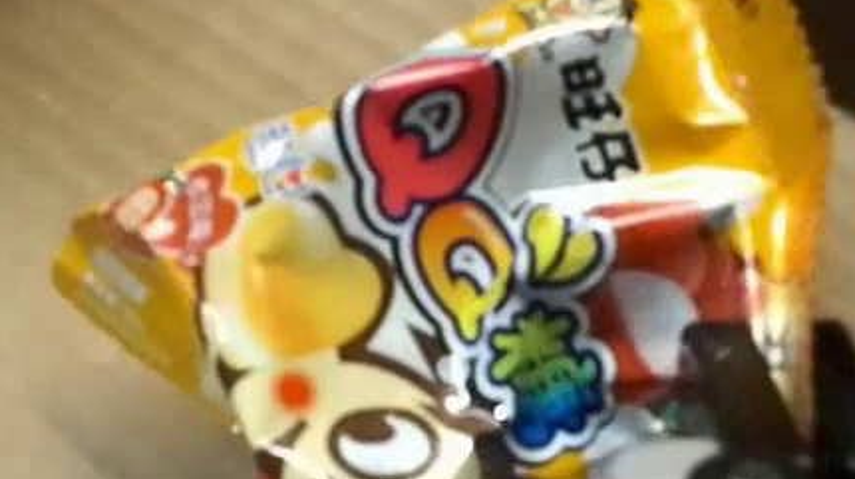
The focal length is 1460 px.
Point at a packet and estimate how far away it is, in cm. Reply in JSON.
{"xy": [414, 275], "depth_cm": 15.8}
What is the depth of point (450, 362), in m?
0.157
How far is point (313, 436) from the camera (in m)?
0.157
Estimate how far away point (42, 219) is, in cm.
22.9
